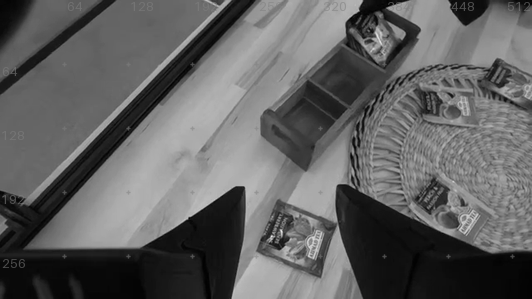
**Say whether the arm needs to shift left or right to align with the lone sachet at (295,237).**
Right.

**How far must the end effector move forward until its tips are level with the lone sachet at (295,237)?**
0.157 m.

